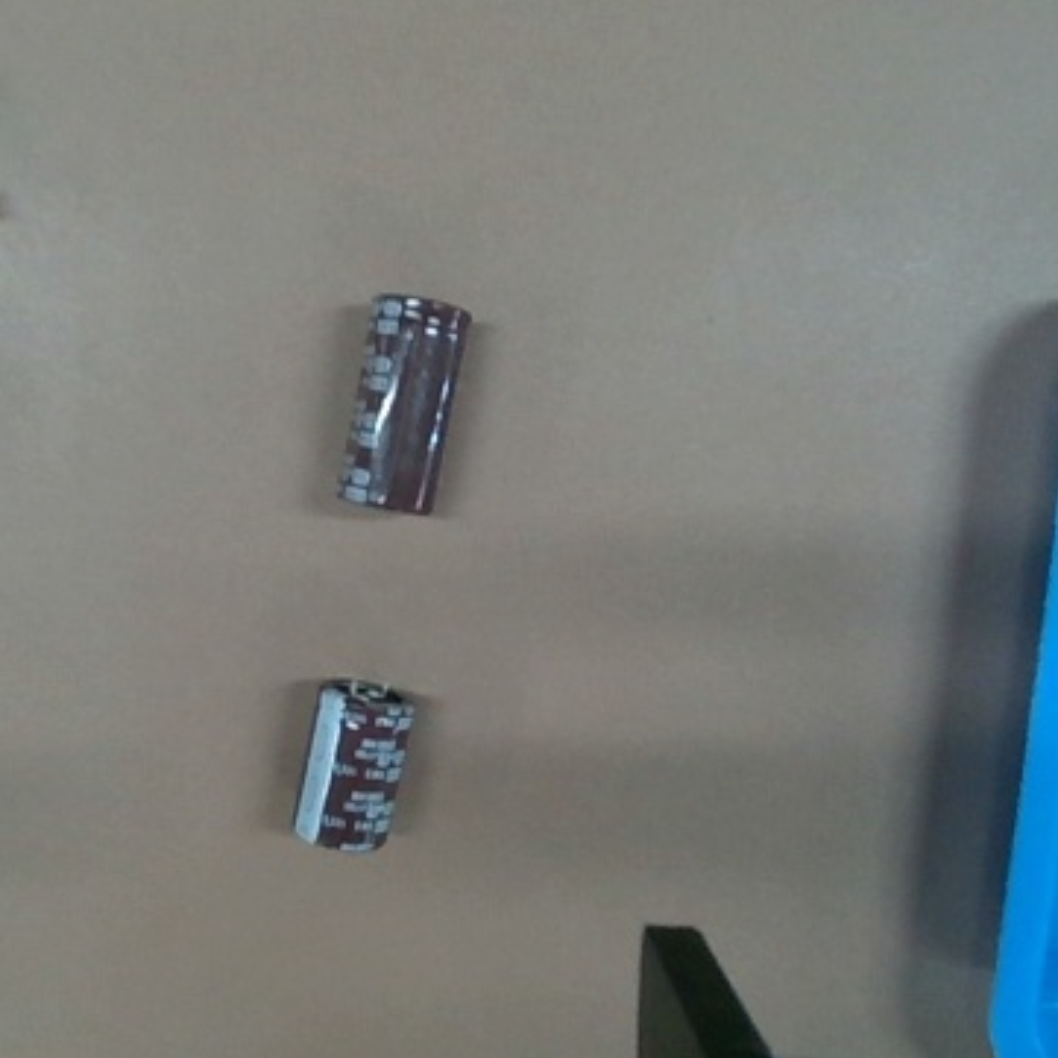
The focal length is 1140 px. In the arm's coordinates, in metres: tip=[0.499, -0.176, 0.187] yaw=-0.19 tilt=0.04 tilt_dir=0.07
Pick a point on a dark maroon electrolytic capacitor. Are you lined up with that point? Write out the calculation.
Dark maroon electrolytic capacitor: at (414, 341)
Where the gripper would land: (318, 721)
Error right in the picture ≈ 0.030 m
Error up in the picture ≈ 0.111 m
Picture right, in the arm's axes = (cos(yaw), sin(yaw)) = (cos(-0.19), sin(-0.19)) = (0.982, -0.189)
Picture up, in the arm's axes = (-sin(yaw), cos(yaw)) = (0.189, 0.982)
Move = error right · picture right + error up · picture up = 0.030 · (0.982, -0.189) + 0.111 · (0.189, 0.982) = (0.050, 0.103) m
Target = tip + move = (0.499, -0.176) + (0.050, 0.103) = (0.549, -0.073) m
Distance to move = √(0.050² + 0.103²) = 0.114 m
Lined up (within 0.02 m)? 0.114 ≥ 0.02, so no
